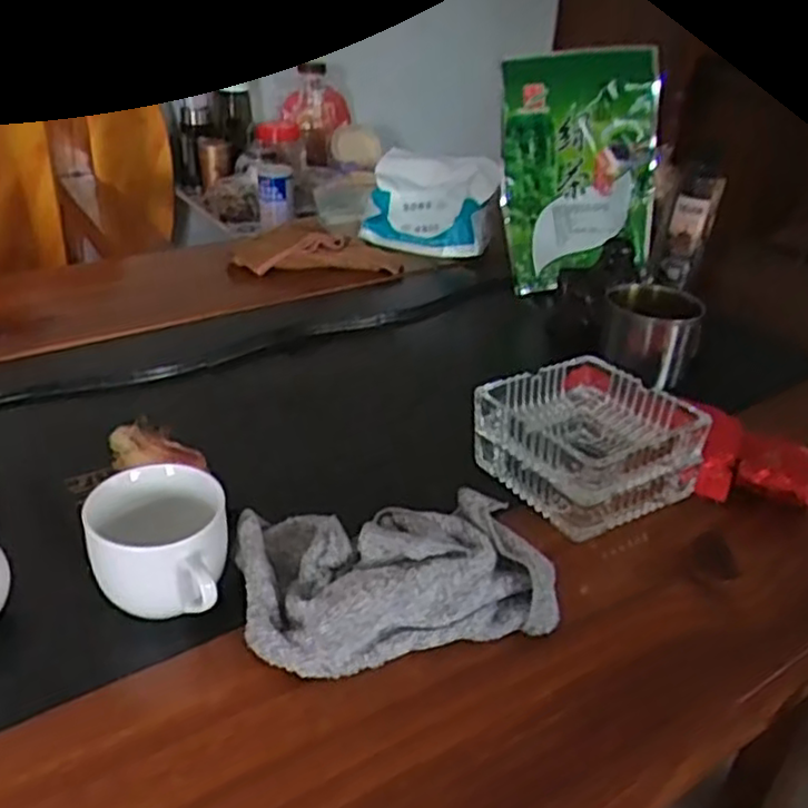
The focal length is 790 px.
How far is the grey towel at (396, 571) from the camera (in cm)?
46.7
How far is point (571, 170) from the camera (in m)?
0.849
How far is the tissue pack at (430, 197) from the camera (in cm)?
98.5
